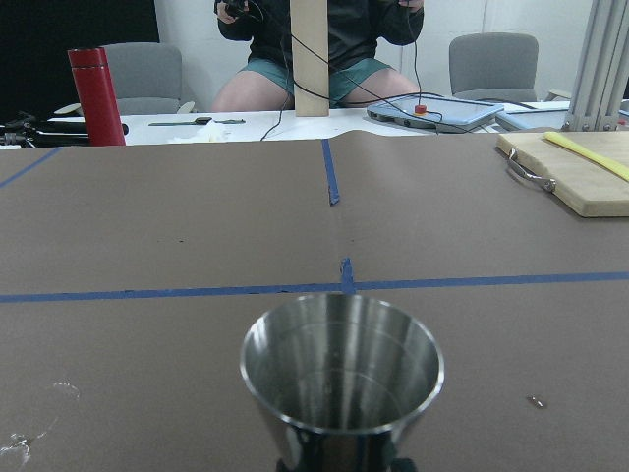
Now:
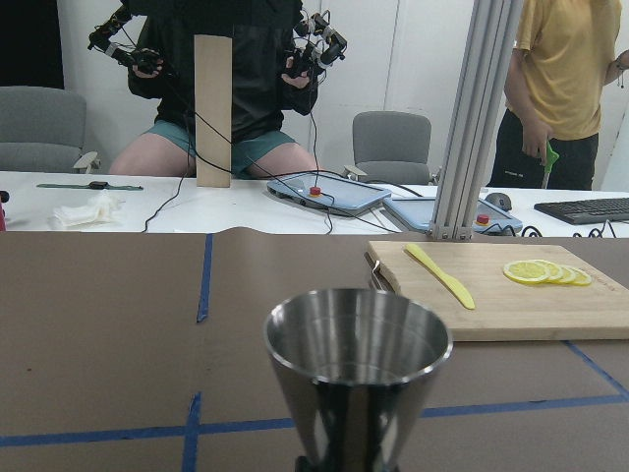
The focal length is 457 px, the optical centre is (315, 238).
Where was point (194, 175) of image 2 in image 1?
[291, 107]
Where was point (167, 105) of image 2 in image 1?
[260, 42]
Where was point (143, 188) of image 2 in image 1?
[245, 121]
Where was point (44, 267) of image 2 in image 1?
[176, 169]
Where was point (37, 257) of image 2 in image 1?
[168, 162]
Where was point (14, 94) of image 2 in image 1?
[116, 52]
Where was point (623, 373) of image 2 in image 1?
out of view
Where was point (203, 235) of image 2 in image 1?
[318, 140]
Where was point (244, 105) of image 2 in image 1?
[336, 33]
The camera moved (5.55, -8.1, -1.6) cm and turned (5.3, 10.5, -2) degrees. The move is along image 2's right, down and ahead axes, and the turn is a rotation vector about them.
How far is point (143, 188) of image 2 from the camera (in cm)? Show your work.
Match in image 1: (245, 121)
Lens distortion: small
With the camera's turn undone = (245, 121) rotated by (-5.3, -10.5, 2) degrees = (162, 157)
Shift in y = 157 - 188 = -31 px
Pixels from centre = 157 - 238 = -81 px
Depth = (focal length × move down - pixels from centre × move ahead) / shift = (457 × (-8.1) - (-81) × (-1.6)) / (-31) = (-3701.7 - 129.6) / (-31) = -3831.3 / (-31) = 123.6 cm
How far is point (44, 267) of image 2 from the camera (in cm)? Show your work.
Match in image 1: (176, 169)
Lens distortion: small
With the camera's turn undone = (176, 169) rotated by (-5.3, -10.5, 2) degrees = (82, 202)
Shift in y = 202 - 267 = -65 px
Pixels from centre = 202 - 238 = -36 px
Depth = (focal length × move down - pixels from centre × move ahead) / shift = (457 × (-8.1) - (-36) × (-1.6)) / (-65) = (-3701.7 - 57.6) / (-65) = -3759.3 / (-65) = 57.8 cm
